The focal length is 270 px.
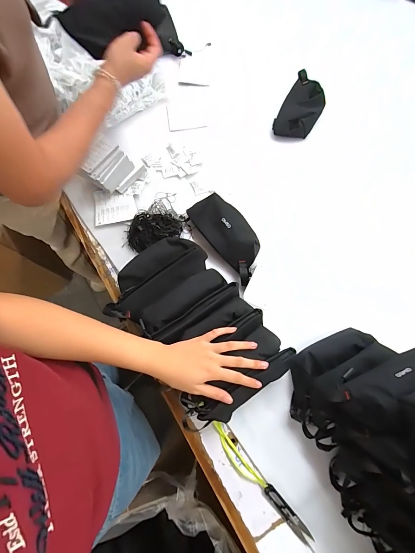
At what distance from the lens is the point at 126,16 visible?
0.538 m

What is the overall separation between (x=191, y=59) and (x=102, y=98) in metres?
0.521

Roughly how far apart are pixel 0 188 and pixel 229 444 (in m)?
0.574

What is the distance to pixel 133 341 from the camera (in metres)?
0.393

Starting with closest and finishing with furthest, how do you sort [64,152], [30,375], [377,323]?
[30,375]
[64,152]
[377,323]

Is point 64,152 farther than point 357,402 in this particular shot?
Yes

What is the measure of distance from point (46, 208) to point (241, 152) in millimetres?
506

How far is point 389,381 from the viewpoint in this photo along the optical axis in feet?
1.298

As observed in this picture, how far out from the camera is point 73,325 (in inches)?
13.70

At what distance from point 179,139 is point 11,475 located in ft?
2.370

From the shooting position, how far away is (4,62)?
355 mm

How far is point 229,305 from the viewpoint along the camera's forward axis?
1.604 feet

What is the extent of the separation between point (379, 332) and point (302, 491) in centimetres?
33.7

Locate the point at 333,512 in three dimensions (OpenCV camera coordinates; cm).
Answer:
(21.1, 39.4, 45.0)

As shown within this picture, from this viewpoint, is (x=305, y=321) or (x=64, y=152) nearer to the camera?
(x=64, y=152)

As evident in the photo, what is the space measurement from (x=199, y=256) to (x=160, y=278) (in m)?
0.086

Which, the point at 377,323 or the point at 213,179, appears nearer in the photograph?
the point at 377,323

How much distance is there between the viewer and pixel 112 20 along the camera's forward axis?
538 millimetres

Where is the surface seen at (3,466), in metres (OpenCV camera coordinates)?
(-0.146, 0.136, 0.193)

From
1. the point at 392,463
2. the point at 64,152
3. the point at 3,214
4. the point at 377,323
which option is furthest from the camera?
the point at 3,214

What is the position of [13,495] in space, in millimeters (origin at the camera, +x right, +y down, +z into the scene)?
(-136, 154, 188)

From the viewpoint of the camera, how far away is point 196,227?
608 millimetres

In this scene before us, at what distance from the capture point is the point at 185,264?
0.524 meters
